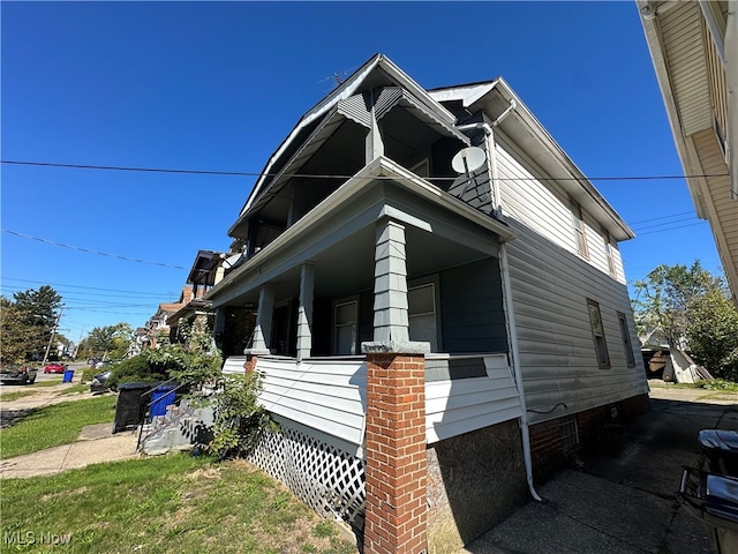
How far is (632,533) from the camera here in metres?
3.37

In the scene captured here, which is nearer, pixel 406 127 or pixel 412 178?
pixel 412 178

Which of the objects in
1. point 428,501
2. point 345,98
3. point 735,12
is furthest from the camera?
point 345,98

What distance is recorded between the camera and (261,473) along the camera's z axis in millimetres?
5152

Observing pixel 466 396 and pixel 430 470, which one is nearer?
pixel 430 470

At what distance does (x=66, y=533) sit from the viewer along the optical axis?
356cm

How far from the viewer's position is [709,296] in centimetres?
2111

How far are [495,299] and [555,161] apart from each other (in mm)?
4639

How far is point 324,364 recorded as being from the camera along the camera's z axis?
4.37 metres

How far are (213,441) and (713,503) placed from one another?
6.51 metres

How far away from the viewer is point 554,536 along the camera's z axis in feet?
11.1

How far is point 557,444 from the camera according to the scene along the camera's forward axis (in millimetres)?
5195

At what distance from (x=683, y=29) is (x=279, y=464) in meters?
8.70

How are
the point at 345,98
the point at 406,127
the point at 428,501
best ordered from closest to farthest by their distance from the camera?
the point at 428,501 < the point at 345,98 < the point at 406,127

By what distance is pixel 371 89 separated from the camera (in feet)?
15.1

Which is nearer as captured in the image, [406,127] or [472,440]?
[472,440]

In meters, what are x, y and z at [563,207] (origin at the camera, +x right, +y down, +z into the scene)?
(5.18, -1.86, 7.95)

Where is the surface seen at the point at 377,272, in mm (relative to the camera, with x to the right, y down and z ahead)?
(102, -48, 3518)

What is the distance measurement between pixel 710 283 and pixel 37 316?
3609 inches

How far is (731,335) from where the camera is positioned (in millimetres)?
18344

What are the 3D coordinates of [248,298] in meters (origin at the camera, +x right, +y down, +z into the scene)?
(-3.77, 0.67, 9.34)

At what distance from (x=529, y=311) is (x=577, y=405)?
8.24ft

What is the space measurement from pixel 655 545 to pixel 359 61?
23.9 ft
